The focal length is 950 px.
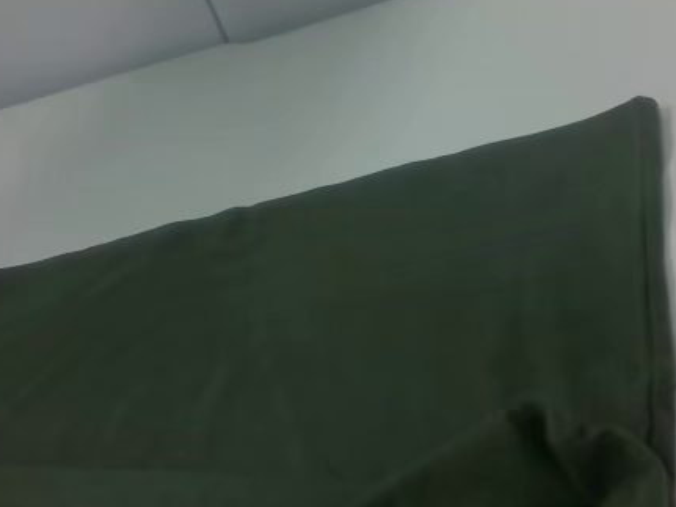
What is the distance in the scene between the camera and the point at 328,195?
642 millimetres

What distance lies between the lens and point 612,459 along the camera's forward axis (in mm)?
325

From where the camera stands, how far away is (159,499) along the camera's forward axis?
0.44m

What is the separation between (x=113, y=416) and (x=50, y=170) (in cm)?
46.8

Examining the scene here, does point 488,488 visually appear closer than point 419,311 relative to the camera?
Yes

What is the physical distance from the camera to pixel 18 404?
1.864 ft

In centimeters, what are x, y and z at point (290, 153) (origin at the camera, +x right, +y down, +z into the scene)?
(-3.6, -7.7, 73.1)

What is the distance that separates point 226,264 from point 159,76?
0.49m

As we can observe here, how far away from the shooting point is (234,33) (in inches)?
40.74

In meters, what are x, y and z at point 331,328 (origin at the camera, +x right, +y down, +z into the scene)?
(-0.003, 0.040, 0.508)

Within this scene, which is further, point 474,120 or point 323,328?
point 474,120

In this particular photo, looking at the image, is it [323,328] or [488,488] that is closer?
[488,488]

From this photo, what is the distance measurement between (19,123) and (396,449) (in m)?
0.85

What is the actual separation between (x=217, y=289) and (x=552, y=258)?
0.700 feet

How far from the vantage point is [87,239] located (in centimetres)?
74.3

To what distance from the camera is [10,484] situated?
1.642 ft

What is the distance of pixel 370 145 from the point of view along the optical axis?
68.6cm
